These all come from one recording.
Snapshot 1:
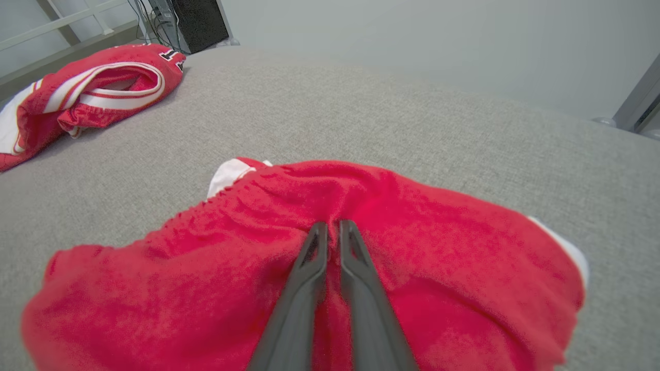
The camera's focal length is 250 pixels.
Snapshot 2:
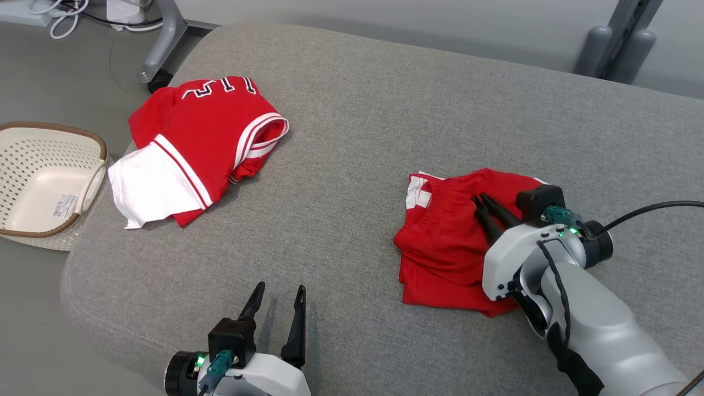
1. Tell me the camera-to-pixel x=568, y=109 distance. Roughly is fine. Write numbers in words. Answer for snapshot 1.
Forty centimetres.
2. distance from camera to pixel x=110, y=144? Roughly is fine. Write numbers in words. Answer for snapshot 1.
Twenty-three centimetres.
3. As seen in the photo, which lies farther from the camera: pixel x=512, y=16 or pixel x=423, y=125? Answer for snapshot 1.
Pixel x=512, y=16.
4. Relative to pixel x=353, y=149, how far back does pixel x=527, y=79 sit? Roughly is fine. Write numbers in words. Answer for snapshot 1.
Twenty-three centimetres.
